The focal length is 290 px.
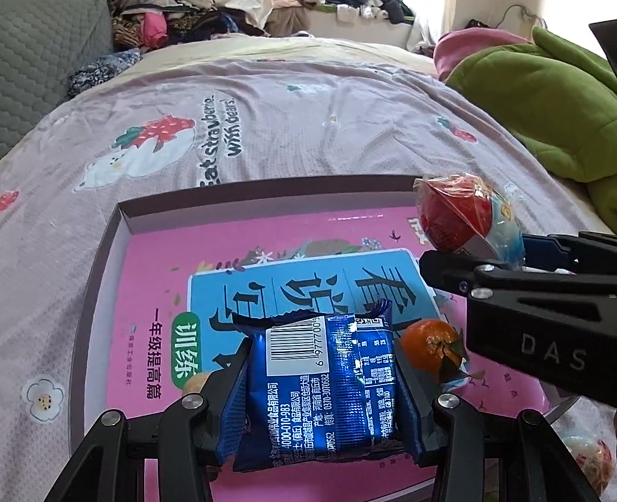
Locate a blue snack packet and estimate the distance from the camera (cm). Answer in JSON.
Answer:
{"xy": [324, 381], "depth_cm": 8.9}

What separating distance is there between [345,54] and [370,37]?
1811 mm

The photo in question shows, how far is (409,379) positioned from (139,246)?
21.2 cm

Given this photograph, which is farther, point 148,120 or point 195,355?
point 148,120

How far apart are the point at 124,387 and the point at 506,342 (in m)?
0.188

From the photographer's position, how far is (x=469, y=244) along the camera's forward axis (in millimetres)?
120

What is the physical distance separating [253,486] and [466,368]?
0.476 ft

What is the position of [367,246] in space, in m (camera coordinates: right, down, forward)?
(0.045, -0.004, 0.220)

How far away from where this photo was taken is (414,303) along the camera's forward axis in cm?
18.8

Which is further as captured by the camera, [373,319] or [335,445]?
[373,319]

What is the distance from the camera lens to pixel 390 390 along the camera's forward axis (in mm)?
86

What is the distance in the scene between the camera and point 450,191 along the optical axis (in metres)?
0.120

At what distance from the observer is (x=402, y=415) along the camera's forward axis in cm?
7.7

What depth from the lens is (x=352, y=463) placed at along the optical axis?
0.119 m

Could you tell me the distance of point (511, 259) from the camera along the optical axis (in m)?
0.116

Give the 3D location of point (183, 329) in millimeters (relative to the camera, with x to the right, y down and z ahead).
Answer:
(-79, 48, 166)

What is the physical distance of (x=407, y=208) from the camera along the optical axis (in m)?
0.253

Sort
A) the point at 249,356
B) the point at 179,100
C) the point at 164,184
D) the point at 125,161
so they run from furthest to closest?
the point at 179,100 > the point at 125,161 > the point at 164,184 > the point at 249,356
